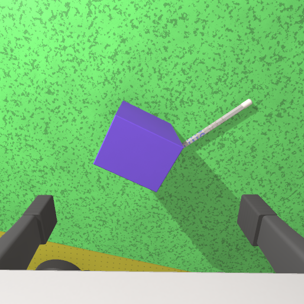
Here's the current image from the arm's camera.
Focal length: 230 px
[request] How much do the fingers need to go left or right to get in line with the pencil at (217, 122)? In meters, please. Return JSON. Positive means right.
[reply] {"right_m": 0.092}
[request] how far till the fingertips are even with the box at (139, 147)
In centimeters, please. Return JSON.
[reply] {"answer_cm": 8.8}
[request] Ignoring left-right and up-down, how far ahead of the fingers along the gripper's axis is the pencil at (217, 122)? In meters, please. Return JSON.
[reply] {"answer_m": 0.173}
